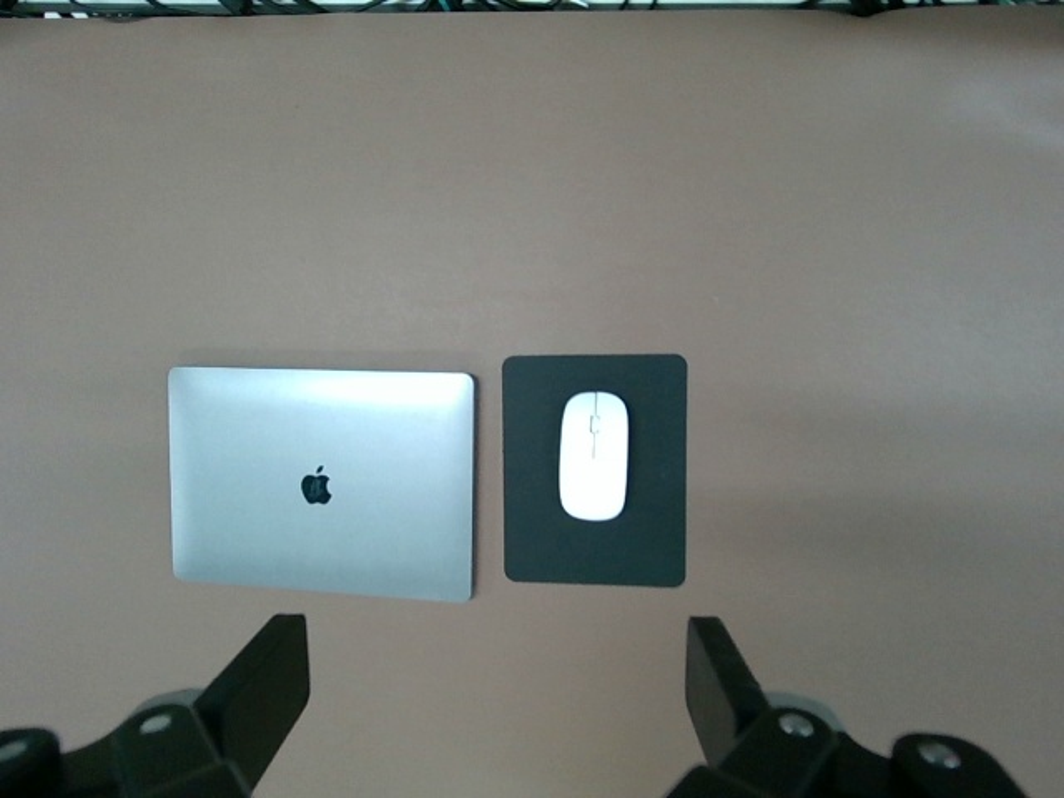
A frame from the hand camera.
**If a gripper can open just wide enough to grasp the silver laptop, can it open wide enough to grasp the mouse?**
Yes.

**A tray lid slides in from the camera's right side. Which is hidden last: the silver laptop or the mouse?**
The silver laptop.

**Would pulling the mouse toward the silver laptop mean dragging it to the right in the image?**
No.

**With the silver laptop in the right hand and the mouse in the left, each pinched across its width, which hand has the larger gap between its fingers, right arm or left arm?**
Right arm.

